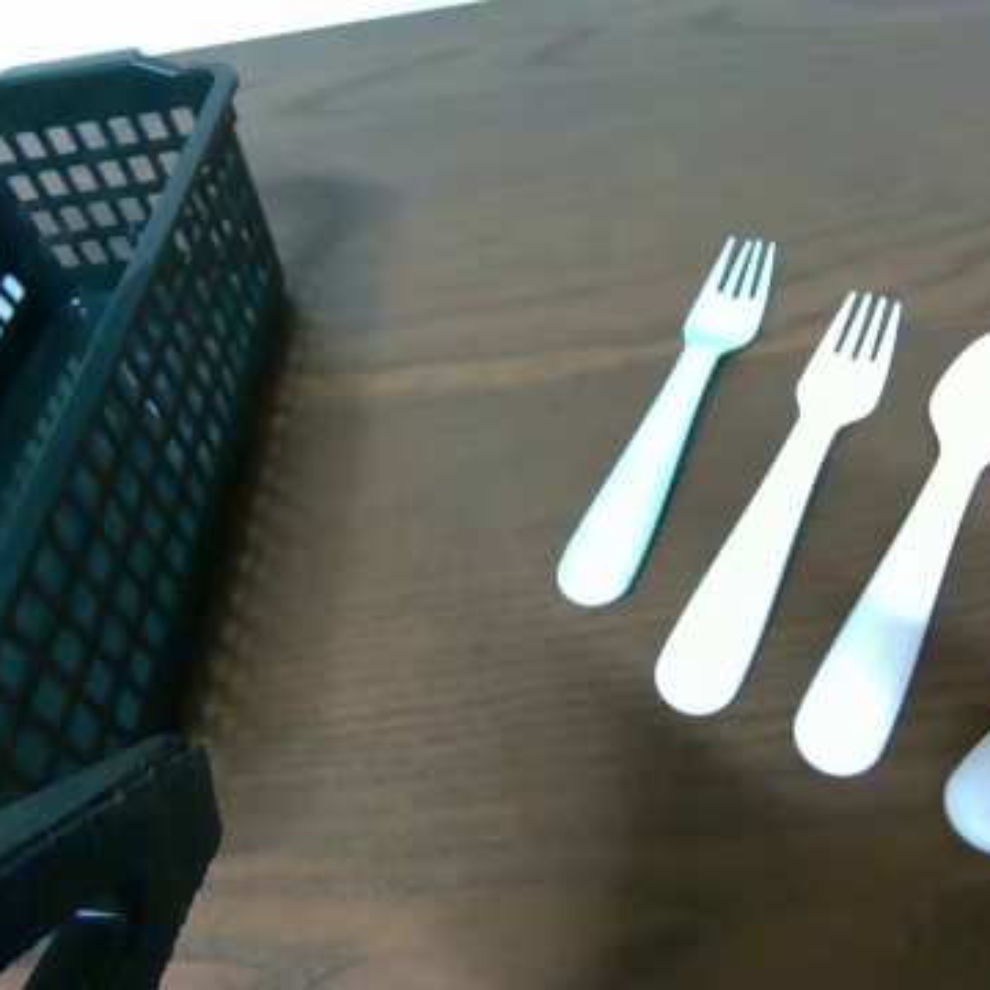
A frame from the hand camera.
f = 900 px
Query: To centre the black container at 17,301 in a zoomed-in view, which direction should the view window pan, left or right?
Result: left
Query: Sharing only one half of the picture, right or left, which half would mostly show the black container at 17,301?
Result: left
